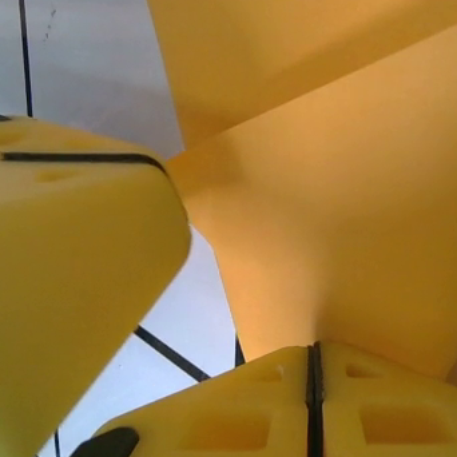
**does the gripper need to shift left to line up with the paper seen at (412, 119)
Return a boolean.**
false

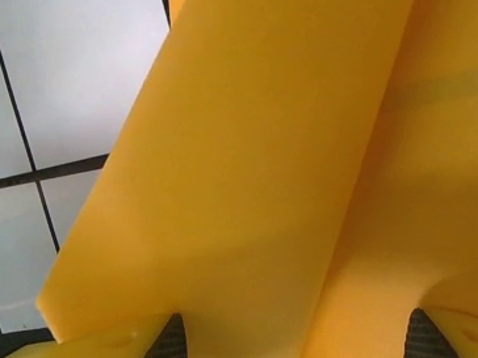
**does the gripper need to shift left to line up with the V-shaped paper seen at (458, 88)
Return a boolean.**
false

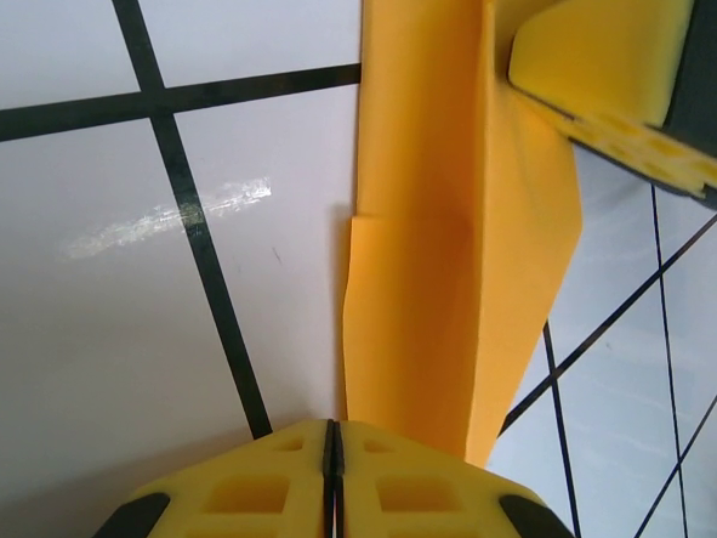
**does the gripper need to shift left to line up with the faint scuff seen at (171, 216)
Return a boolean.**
true

